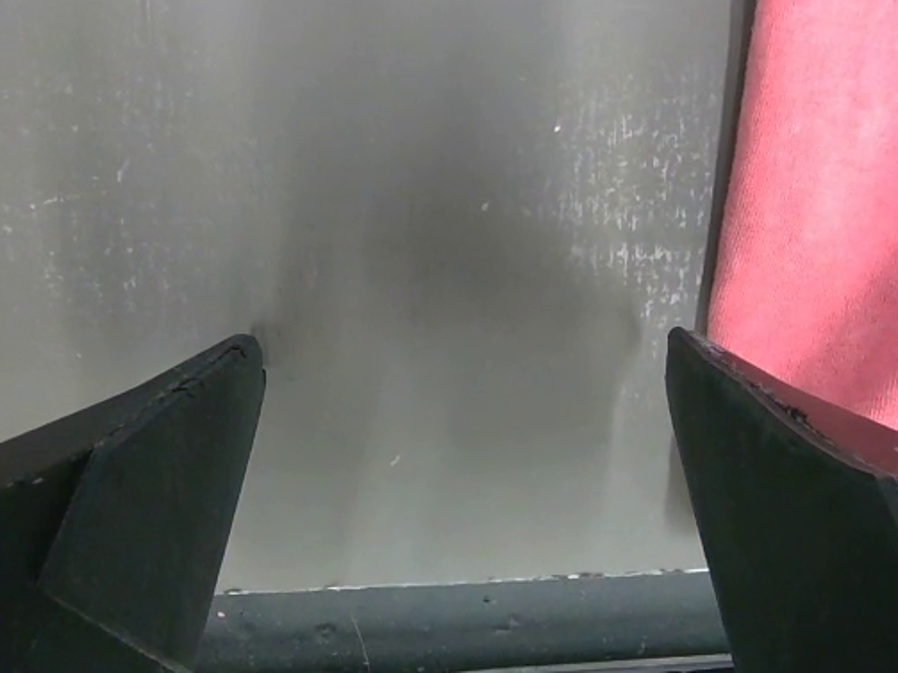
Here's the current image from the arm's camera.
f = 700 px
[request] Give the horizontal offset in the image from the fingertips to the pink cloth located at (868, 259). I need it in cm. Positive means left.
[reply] -9.0
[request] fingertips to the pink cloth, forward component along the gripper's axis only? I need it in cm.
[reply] 1.8
